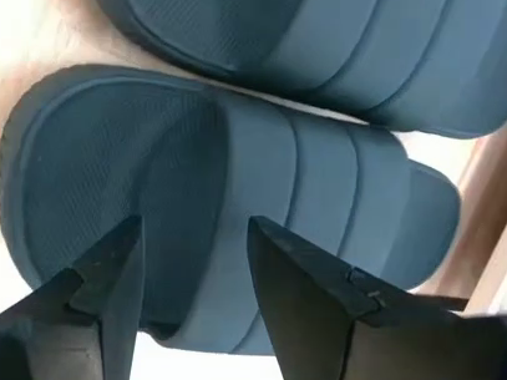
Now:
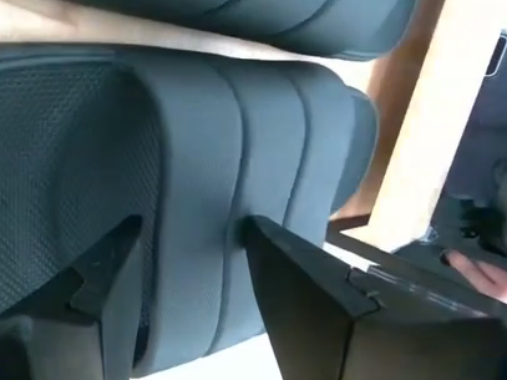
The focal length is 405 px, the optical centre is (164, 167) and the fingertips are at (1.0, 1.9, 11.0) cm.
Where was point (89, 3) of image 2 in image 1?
[211, 77]
